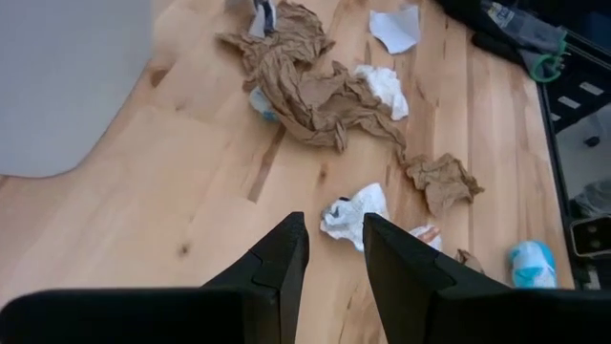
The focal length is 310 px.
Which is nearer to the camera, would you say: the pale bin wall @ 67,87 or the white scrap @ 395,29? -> the pale bin wall
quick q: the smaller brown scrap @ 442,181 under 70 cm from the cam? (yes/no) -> Yes.
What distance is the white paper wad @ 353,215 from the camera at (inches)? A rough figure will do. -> Around 11 in.
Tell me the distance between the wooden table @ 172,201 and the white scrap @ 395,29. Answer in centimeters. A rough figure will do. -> Roughly 40 cm in a straight line.
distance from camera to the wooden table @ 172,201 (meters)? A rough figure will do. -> Estimated at 0.25 m.
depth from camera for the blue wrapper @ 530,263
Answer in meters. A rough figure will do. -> Close to 0.31 m.
